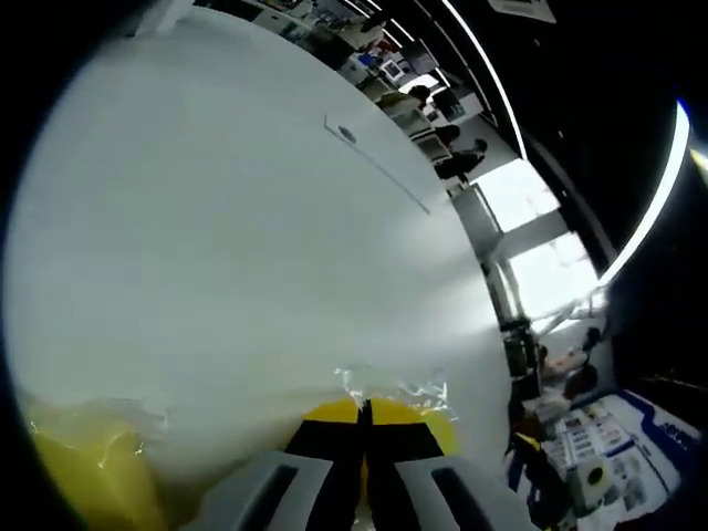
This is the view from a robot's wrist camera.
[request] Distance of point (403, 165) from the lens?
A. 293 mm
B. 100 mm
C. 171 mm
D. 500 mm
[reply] D
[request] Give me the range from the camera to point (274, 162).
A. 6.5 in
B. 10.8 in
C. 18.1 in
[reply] A
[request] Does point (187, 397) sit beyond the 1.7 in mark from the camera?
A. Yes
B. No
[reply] A
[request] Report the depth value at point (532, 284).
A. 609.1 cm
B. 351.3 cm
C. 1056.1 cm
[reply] B
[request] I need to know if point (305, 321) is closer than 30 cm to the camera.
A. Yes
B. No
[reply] A
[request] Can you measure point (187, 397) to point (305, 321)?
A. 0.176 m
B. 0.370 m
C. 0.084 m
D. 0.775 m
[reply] C
